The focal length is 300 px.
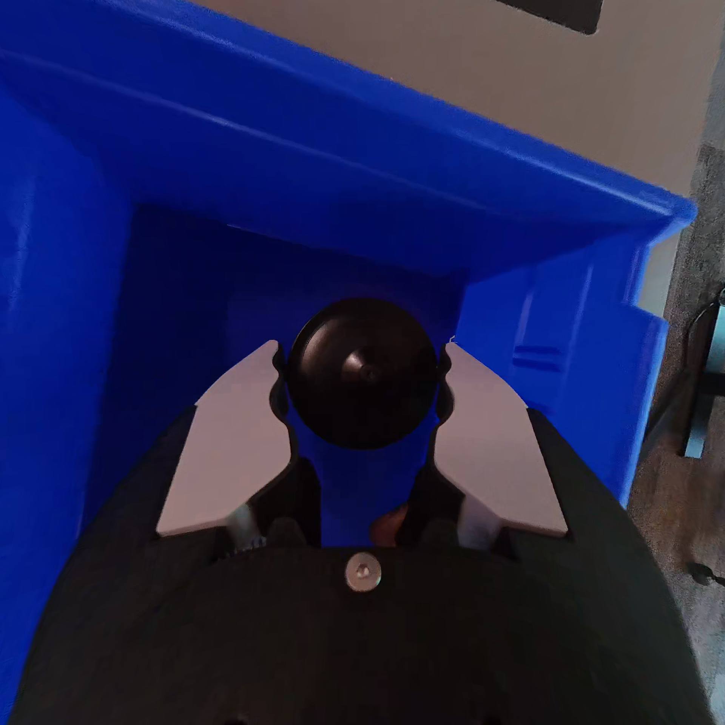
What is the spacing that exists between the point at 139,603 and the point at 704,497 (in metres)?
1.852

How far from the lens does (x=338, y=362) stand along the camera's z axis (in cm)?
12.2

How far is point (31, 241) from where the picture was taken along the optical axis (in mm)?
106

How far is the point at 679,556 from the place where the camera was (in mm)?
1187

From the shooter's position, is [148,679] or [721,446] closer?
[148,679]

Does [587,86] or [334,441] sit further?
[587,86]

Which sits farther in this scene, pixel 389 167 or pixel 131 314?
pixel 131 314

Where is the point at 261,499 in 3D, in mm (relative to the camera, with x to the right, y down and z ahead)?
(-22, 30, 67)

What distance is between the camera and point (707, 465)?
118.2cm

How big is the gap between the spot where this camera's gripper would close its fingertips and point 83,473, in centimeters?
15.2

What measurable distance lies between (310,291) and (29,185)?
0.109 metres

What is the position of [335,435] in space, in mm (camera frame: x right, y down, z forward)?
(-11, 31, 128)

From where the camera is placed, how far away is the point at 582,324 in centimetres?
11.2

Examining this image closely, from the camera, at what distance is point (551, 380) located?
120mm

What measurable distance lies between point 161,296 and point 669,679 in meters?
0.201

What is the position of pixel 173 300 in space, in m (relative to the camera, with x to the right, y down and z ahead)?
(-0.098, -0.032, 0.158)

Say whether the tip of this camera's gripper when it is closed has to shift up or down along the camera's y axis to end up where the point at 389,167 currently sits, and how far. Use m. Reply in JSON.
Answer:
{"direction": "up", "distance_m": 0.053}

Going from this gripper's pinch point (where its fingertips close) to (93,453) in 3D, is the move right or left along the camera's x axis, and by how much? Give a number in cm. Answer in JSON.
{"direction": "left", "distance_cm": 13.5}

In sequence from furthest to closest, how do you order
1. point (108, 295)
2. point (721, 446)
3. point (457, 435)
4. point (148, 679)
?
point (721, 446), point (108, 295), point (457, 435), point (148, 679)

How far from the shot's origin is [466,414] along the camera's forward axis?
0.088m

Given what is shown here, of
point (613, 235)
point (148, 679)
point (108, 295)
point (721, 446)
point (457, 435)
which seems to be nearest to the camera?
point (148, 679)

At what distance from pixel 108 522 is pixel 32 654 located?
0.019 meters

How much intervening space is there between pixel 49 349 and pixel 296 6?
0.203 metres

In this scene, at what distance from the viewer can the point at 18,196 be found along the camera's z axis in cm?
9.9

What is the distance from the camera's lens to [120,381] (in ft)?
0.506

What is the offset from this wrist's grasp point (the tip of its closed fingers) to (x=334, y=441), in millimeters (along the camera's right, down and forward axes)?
(-10, 42, -15)

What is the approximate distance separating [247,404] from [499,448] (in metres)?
0.071
